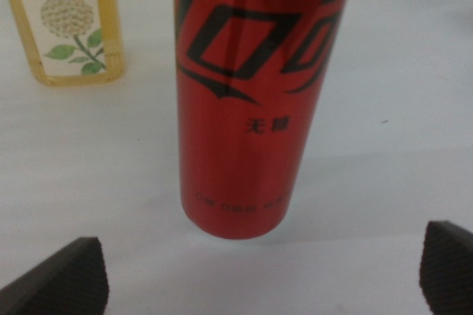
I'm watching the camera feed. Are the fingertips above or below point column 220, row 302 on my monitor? above
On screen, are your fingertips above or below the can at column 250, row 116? below
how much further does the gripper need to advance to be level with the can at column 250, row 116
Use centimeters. 3.5 cm
